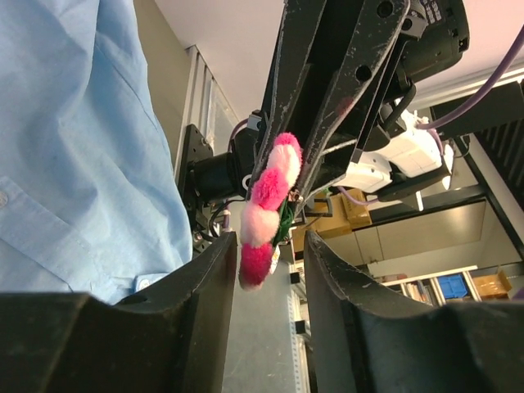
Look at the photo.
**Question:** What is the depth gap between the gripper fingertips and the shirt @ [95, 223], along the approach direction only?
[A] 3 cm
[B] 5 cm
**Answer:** B

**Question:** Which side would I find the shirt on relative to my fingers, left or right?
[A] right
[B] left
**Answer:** B

